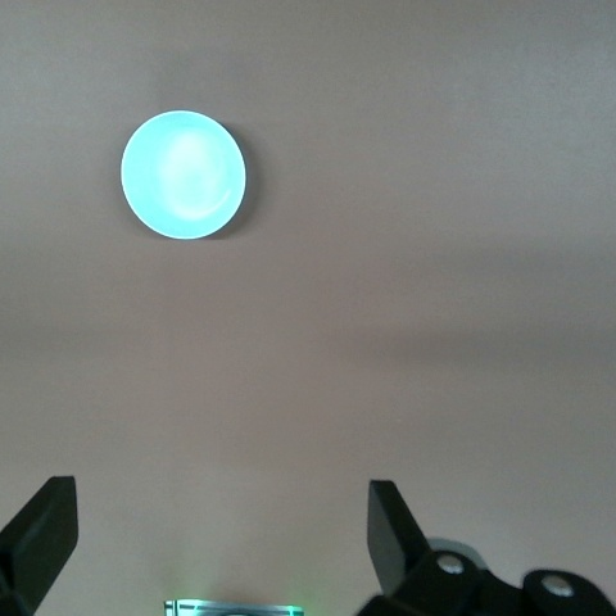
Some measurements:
Width-wise, the blue bowl at 184,166 comes in at 11.9 cm.
The camera sees the blue bowl at 184,166 at a depth of 51.3 cm.
